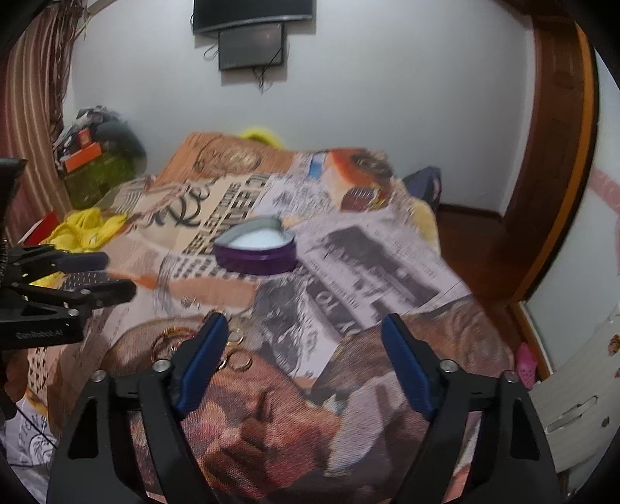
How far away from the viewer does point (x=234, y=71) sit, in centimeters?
110.0

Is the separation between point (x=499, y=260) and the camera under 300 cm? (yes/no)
Yes.

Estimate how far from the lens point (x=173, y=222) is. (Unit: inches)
14.5

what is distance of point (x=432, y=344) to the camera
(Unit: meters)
0.185

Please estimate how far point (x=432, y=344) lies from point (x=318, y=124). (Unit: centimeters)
145.4

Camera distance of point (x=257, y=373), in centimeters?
17.2

